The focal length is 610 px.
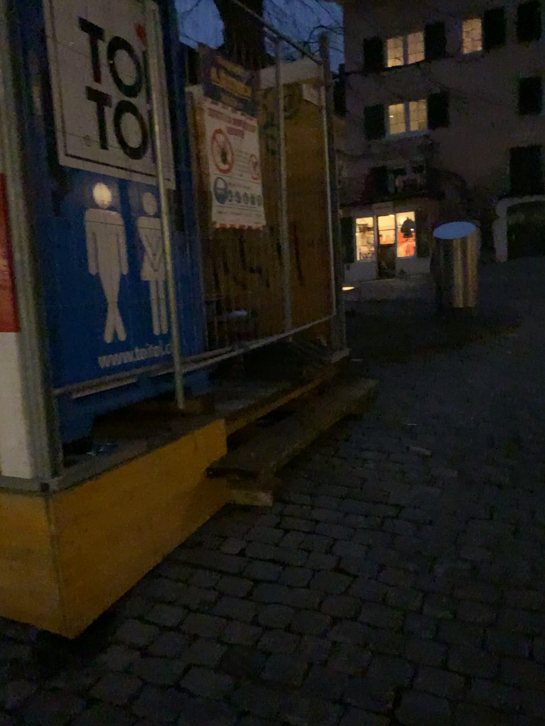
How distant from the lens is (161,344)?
9.23ft

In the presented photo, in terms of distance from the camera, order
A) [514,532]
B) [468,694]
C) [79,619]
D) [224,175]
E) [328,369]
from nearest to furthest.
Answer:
[468,694] < [79,619] < [514,532] < [224,175] < [328,369]

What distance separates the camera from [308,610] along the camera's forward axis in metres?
2.17

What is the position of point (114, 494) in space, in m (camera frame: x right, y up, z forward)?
(-0.58, -0.49, 2.27)

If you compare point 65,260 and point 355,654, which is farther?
point 65,260

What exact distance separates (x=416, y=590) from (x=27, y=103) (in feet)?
7.00

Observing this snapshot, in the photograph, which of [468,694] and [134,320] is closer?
[468,694]

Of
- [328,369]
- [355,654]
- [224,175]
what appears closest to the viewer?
[355,654]

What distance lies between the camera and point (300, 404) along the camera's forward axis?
153 inches

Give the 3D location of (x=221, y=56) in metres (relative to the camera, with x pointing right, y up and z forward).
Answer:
(-0.26, 1.55, 3.10)

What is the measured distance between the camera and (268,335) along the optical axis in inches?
147

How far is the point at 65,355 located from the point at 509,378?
11.8ft

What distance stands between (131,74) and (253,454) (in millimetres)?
1793

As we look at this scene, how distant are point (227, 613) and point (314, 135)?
3362mm

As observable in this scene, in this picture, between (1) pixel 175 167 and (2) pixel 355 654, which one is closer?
(2) pixel 355 654

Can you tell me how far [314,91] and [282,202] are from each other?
3.24ft

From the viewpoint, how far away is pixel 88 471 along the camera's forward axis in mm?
2191

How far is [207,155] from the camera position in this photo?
301 cm

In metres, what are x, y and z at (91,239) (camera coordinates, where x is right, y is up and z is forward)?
(-0.70, 0.48, 2.37)

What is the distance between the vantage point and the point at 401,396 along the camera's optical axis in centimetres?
448

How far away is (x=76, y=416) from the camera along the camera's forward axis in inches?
90.3

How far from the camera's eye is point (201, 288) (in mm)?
3030

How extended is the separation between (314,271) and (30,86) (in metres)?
2.79
